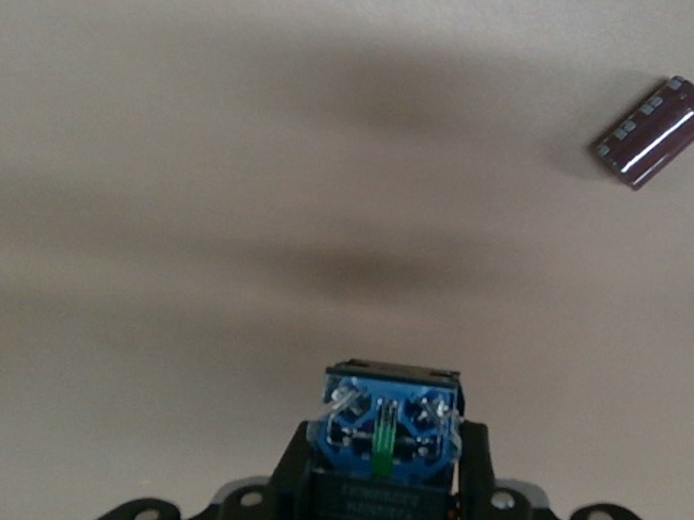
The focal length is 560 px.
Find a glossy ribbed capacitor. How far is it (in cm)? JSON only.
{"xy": [654, 134], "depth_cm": 26.6}
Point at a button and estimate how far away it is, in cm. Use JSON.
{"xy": [389, 430], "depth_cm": 13.8}
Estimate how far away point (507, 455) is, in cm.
36.7
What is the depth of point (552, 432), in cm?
36.0
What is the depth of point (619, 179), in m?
0.286
